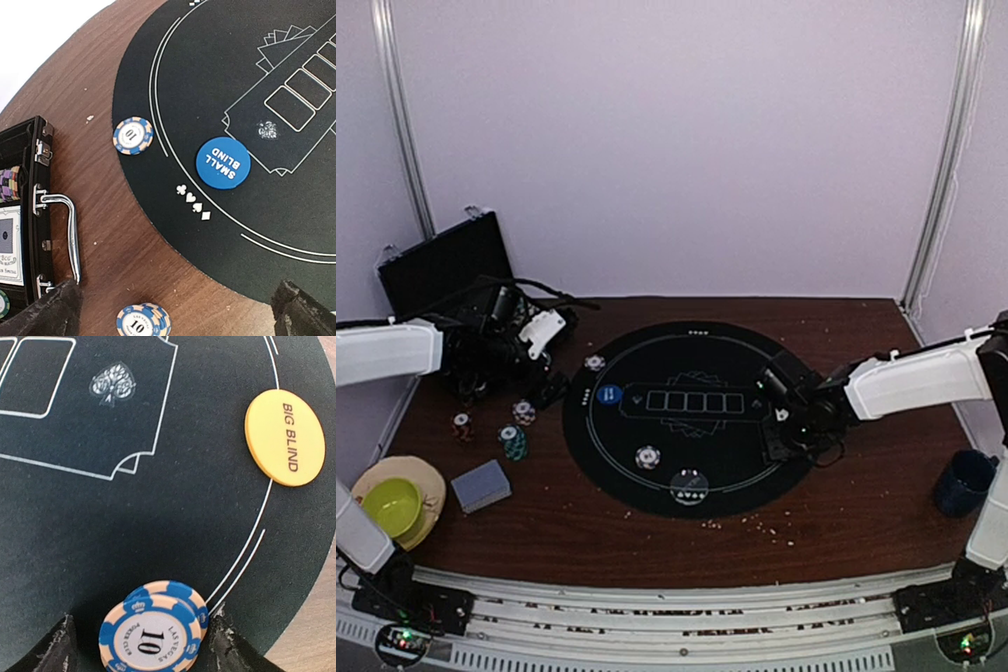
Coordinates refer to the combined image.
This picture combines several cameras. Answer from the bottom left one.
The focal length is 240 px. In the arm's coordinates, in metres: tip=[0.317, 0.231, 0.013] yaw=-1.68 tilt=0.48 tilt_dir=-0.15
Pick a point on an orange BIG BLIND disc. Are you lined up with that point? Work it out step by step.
Orange BIG BLIND disc: pixel (284, 437)
Going straight down, the gripper lands at: (142, 629)
Gap right in the picture ≈ 0.068 m
Gap up in the picture ≈ 0.084 m
Picture right, in the arm's axes = (cos(yaw), sin(yaw)) = (cos(-1.68), sin(-1.68)) = (-0.109, -0.994)
Picture up, in the arm's axes = (-sin(yaw), cos(yaw)) = (0.994, -0.109)
Move = gap right × picture right + gap up × picture up = 0.068 × (-0.109, -0.994) + 0.084 × (0.994, -0.109) = (0.076, -0.077) m
Goal = tip + move = (0.317, 0.231) + (0.076, -0.077) = (0.393, 0.154) m
Distance to move = √(0.076² + (-0.077)²) = 0.108 m
Lined up (within 0.02 m)? 0.108 ≥ 0.02, so no
